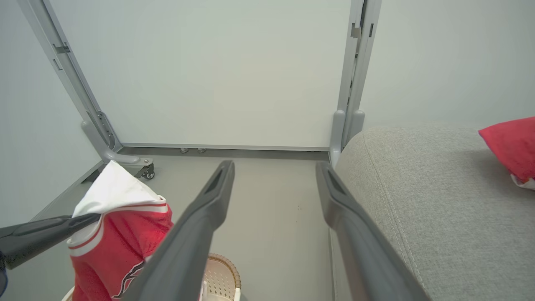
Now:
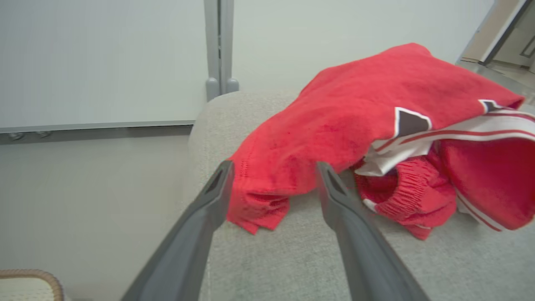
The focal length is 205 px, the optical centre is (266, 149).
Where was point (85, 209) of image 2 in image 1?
[232, 213]
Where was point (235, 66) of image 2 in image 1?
[364, 99]
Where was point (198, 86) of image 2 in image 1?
[326, 117]
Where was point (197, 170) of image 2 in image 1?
[373, 196]
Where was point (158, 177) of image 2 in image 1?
[286, 195]
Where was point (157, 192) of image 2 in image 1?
[286, 209]
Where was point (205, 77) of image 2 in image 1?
[334, 110]
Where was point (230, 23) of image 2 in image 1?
[365, 61]
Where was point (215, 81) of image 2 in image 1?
[342, 113]
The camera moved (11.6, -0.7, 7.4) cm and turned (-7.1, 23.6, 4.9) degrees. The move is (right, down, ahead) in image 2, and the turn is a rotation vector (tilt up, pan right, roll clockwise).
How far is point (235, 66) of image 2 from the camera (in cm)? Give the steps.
Match in image 1: (364, 99)
Lens distortion: small
Corrected for the turn = (364, 99) rotated by (7.1, -23.6, -4.9) degrees = (270, 73)
Parallax in x = 270 - 235 = 35 px
Pixels from centre = 270 - 266 = 4 px
Depth = (focal length * move right - pixels from centre * move ahead) / parallax = (205 * 11.6 - 4 * 7.4) / 35 = (2378 - 29.6) / 35 = 2348.4 / 35 = 67.1 cm
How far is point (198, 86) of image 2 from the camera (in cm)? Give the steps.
Match in image 1: (326, 117)
Lens distortion: small
Corrected for the turn = (326, 117) rotated by (7.1, -23.6, -4.9) degrees = (236, 90)
Parallax in x = 236 - 198 = 38 px
Pixels from centre = 236 - 266 = -30 px
Depth = (focal length * move right - pixels from centre * move ahead) / parallax = (205 * 11.6 - (-30) * 7.4) / 38 = (2378 - (-222)) / 38 = 2600 / 38 = 68.4 cm
